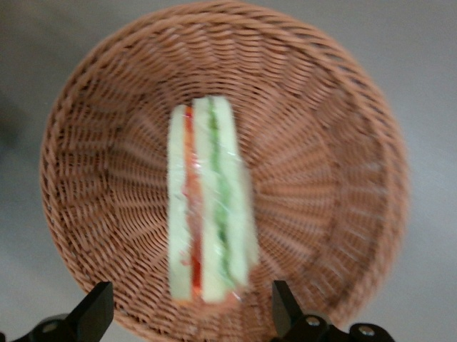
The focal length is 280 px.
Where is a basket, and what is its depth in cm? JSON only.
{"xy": [336, 164], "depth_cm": 23.8}
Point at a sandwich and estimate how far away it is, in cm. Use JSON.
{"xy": [210, 202], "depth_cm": 21.1}
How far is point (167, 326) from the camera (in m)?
0.251
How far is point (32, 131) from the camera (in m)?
0.276
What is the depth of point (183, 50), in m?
0.211
